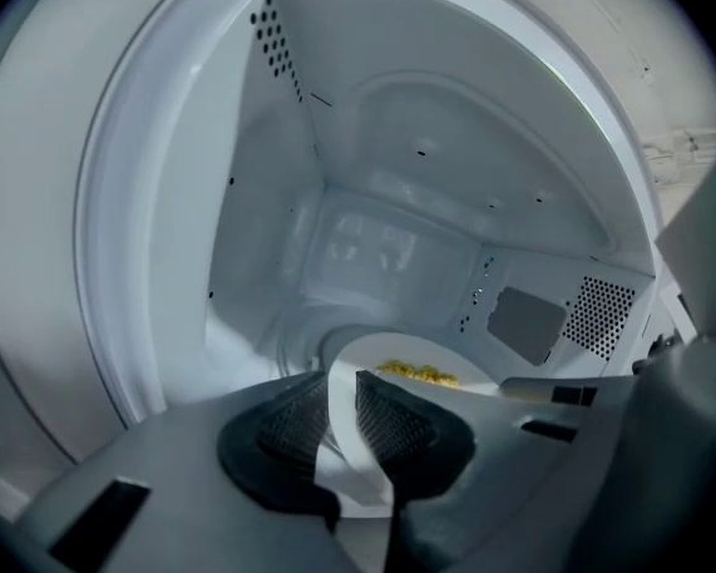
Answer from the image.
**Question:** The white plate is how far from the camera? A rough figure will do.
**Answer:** The depth is 15 cm.

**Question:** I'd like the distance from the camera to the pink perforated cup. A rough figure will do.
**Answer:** No pink perforated cup in view, so I can't say.

